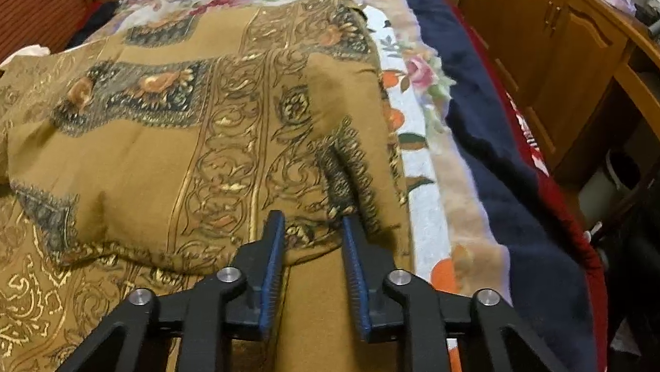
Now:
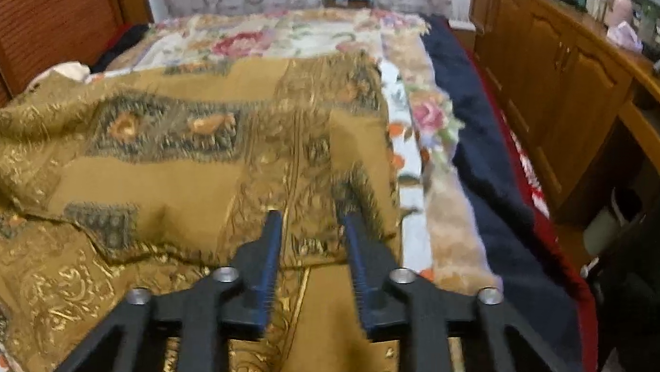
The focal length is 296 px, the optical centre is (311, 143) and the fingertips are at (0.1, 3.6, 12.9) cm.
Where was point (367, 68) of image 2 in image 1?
[351, 10]
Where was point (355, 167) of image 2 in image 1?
[343, 126]
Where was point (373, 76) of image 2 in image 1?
[358, 19]
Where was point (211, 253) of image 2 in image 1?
[162, 253]
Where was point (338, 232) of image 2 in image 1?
[328, 214]
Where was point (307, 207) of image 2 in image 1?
[282, 182]
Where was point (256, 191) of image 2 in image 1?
[216, 164]
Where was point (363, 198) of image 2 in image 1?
[354, 169]
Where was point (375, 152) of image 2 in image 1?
[368, 106]
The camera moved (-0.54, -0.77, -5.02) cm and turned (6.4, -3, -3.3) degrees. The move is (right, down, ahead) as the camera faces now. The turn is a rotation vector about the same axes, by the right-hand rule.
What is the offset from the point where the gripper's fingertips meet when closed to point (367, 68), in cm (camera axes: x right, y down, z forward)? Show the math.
In image 1: (351, 10)
Lens distortion: too large to triangulate
Depth by eye: about 28.1 cm
Right of the camera: about 5.5 cm
Down from the camera: about -7.3 cm
From the fingertips = (right, down, depth) - fingertips = (5.5, -7.3, 28.1) - (0.1, 3.6, 12.9) = (5.4, -10.9, 15.2) cm
Between the fingers? no
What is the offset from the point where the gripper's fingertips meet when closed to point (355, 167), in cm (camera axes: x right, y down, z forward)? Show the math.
In image 1: (343, 126)
Lens distortion: small
With the camera's turn undone = (343, 126) rotated by (-6.4, 3, 3.3) degrees = (359, 161)
Shift in y = 161 - 167 = -6 px, too small to triangulate
Depth by eye: about 19.6 cm
Right of the camera = (x - centre x) * depth / focal length = (355 - 311) * 19.6 / 296 = 2.9 cm
Down from the camera = (y - centre y) * depth / focal length = (167 - 143) * 19.6 / 296 = 1.6 cm
From the fingertips = (right, down, depth) - fingertips = (2.9, 1.6, 19.6) - (0.1, 3.6, 12.9) = (2.8, -2.0, 6.7) cm
Between the fingers? no
